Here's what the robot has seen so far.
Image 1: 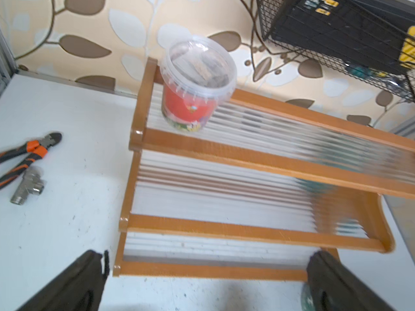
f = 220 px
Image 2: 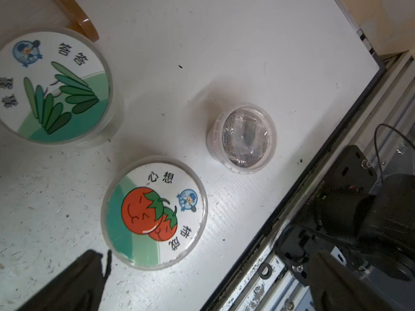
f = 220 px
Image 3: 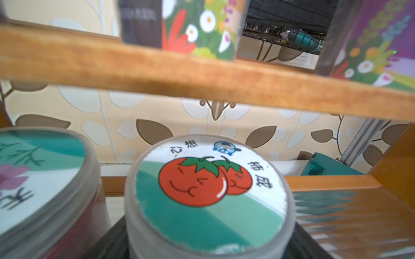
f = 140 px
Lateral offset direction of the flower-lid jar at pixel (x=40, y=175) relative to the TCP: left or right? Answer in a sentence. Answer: The flower-lid jar at pixel (x=40, y=175) is positioned to the gripper's left.
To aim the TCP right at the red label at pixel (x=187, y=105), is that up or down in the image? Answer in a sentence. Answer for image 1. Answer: Per the wrist feed, pointing the jaws at the red label at pixel (x=187, y=105) needs a move up.
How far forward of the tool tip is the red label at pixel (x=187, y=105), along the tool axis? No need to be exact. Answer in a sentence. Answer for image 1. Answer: For the fingertips to be even with the red label at pixel (x=187, y=105), the arm must advance 122 millimeters.
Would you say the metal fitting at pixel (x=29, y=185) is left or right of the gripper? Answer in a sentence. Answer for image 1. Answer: The lateral correction needed for the metal fitting at pixel (x=29, y=185) is to the left.
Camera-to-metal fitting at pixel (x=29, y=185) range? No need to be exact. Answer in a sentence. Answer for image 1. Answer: Relative to the camera, the metal fitting at pixel (x=29, y=185) sits at a depth of 391 millimeters.
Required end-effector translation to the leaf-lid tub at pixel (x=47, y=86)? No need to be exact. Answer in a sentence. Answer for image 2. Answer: The three-part move needed to put the fingertips on the leaf-lid tub at pixel (x=47, y=86) is 114 millimeters to the left, 50 millimeters up and 90 millimeters forward.
